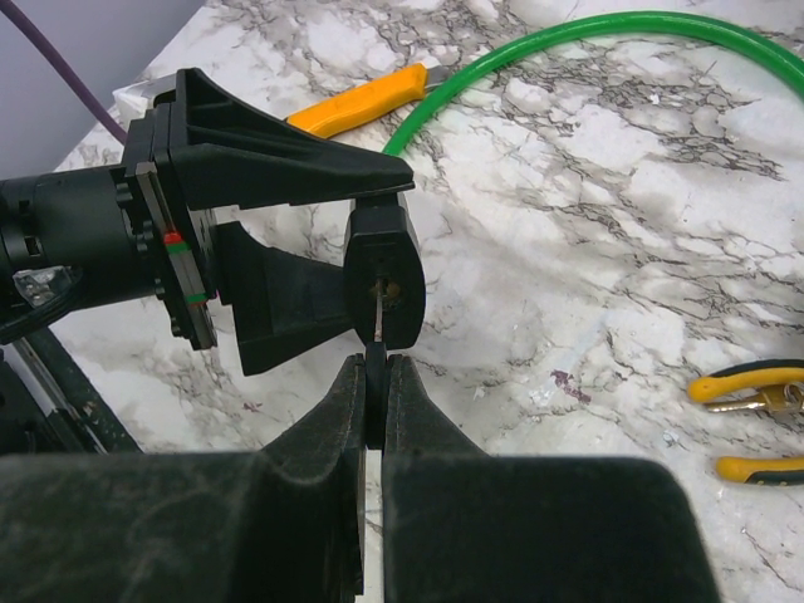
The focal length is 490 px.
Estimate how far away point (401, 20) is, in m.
0.42
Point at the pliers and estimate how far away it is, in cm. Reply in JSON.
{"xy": [776, 380], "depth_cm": 23.3}
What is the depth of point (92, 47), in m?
0.51
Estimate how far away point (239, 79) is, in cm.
45.5
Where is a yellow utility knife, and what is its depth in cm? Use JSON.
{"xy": [364, 103], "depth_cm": 37.0}
